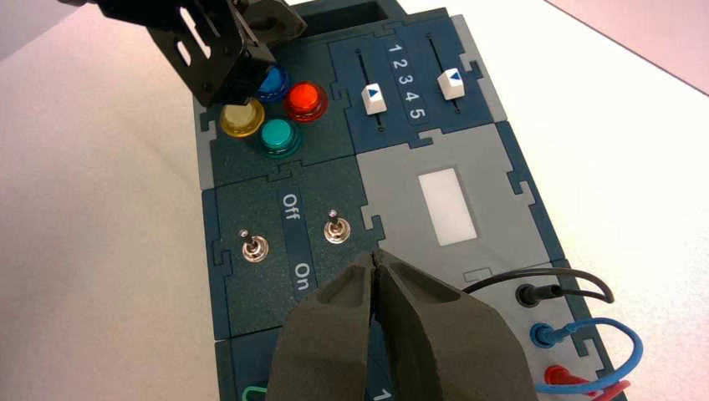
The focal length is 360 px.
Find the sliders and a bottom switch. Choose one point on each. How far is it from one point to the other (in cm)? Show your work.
Sliders: pixel (373, 98), depth ≈ 24.3 cm
Bottom switch: pixel (252, 247), depth ≈ 23.0 cm
Difference in the image plane ≈ 12.8 cm
Depth difference = 24.3 - 23.0 = 1.3 cm
Distance = √(difference in the image plane² + depth difference²) = √(12.8² + 1.3²) = 12.9 cm
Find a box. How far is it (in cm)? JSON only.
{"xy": [252, 302], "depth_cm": 22.0}
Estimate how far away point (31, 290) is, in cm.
32.3
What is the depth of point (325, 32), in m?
0.309
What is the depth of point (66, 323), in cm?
31.1
